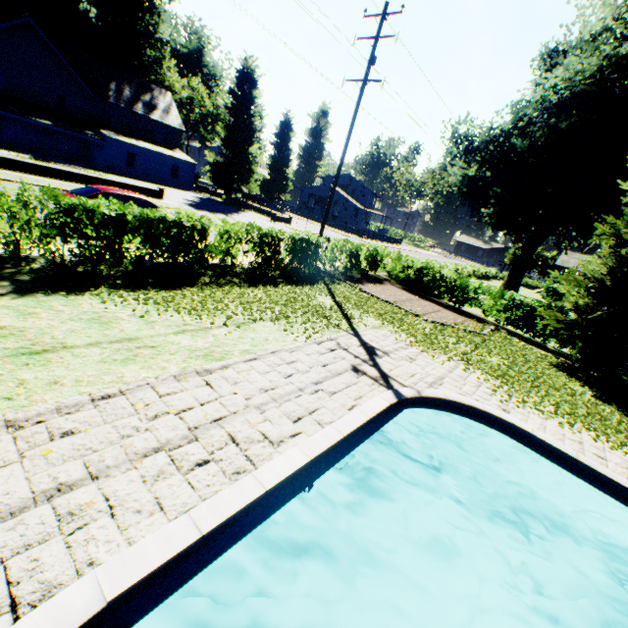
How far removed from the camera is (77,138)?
113 ft

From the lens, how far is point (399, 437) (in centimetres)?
744

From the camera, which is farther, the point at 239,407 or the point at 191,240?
the point at 191,240

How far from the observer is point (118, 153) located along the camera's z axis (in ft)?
110

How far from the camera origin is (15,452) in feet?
11.0

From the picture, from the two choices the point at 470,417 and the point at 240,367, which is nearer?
the point at 240,367

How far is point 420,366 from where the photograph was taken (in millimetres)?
8594

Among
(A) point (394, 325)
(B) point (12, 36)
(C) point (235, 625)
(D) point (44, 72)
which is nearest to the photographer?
(C) point (235, 625)

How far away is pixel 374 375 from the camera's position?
733 cm

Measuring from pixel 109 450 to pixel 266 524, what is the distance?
2.25 meters

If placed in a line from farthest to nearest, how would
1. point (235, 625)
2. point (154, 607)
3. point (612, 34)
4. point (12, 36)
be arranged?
point (12, 36)
point (612, 34)
point (235, 625)
point (154, 607)

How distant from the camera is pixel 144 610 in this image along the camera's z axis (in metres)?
2.97

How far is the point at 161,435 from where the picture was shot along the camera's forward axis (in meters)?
4.07

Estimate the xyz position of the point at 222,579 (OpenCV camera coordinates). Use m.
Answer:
(-1.16, 3.37, 3.98)

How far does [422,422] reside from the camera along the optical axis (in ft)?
24.5

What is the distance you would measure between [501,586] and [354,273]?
14.9m

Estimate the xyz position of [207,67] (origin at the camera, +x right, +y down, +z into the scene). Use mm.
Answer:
(-22272, -51626, 65688)

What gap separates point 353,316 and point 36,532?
9280 millimetres

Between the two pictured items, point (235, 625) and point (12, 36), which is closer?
point (235, 625)

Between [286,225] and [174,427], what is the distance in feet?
103

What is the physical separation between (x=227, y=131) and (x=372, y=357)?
3744 centimetres

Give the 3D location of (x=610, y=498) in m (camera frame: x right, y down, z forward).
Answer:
(5.82, 3.63, 6.16)

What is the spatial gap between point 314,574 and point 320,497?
63.5 inches
